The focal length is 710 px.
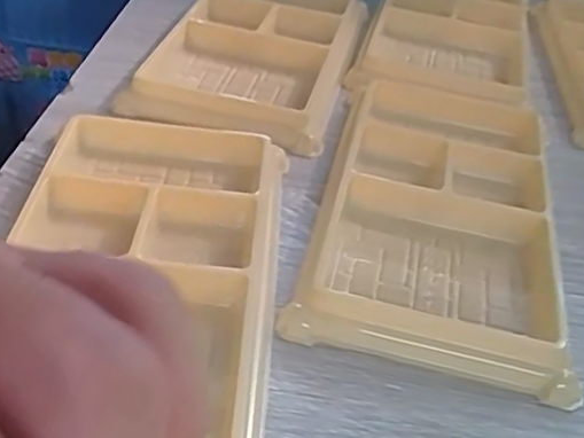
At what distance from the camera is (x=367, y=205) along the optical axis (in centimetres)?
23.3

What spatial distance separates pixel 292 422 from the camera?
0.17m

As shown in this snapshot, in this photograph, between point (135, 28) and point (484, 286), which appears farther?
point (135, 28)

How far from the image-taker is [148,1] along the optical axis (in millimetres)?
339

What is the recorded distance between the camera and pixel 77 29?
0.47 metres

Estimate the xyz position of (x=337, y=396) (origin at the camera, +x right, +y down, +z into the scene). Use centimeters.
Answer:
(1.2, 4.5, 17.9)

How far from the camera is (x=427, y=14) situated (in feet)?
1.09

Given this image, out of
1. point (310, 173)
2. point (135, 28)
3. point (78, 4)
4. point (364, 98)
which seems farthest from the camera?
point (78, 4)

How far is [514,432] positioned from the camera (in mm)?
175

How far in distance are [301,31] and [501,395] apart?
18.4cm

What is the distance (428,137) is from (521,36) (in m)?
0.10

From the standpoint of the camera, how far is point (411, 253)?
220 mm

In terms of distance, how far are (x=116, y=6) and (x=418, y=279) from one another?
0.33 metres

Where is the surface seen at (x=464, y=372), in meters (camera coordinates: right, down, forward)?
(0.045, 0.040, 0.186)

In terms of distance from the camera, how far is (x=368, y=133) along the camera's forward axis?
26.3 centimetres

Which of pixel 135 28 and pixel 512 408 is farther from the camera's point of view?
pixel 135 28

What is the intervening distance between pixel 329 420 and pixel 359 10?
0.751 feet

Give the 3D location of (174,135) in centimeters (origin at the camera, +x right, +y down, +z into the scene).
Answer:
(-4.1, -2.9, 24.7)

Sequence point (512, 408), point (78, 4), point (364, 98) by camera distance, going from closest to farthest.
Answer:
1. point (512, 408)
2. point (364, 98)
3. point (78, 4)

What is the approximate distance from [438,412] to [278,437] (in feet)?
0.14

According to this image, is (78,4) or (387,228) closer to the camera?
(387,228)

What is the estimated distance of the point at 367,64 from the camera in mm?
289

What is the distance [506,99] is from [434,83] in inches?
1.16
